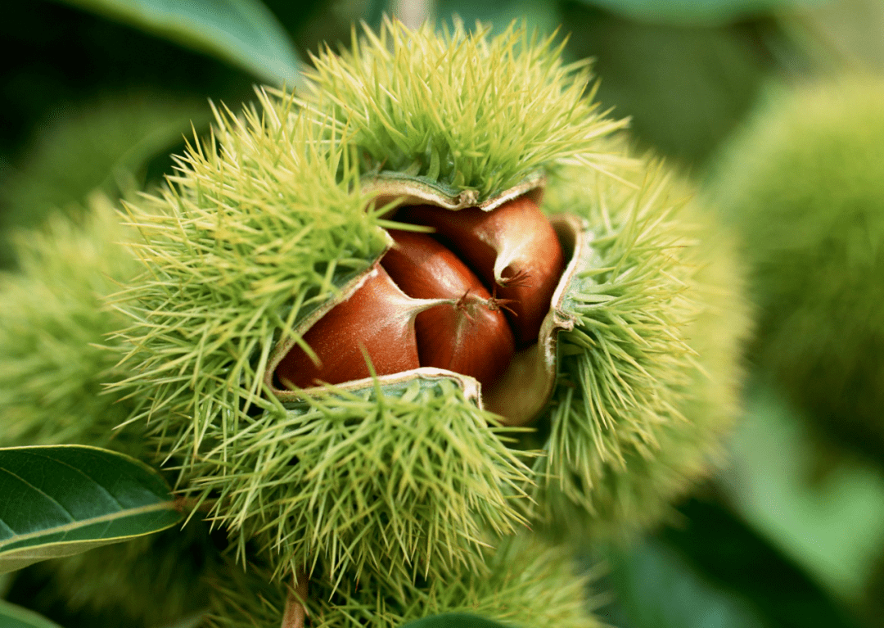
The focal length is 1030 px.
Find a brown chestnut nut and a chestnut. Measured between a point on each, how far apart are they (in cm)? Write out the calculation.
Brown chestnut nut: pixel (355, 333), depth: about 12.7 cm
Chestnut: pixel (504, 255), depth: about 13.3 cm
Difference across the image: about 2.1 cm
Depth difference = 13.3 - 12.7 = 0.6 cm
Straight-line distance = sqrt(difference across the image^2 + depth difference^2) = sqrt(2.1^2 + 0.6^2) = 2.2 cm
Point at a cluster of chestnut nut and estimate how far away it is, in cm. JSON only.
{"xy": [440, 299], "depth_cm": 12.9}
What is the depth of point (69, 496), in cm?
13.5
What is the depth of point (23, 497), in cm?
13.3
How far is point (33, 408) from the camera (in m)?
0.150
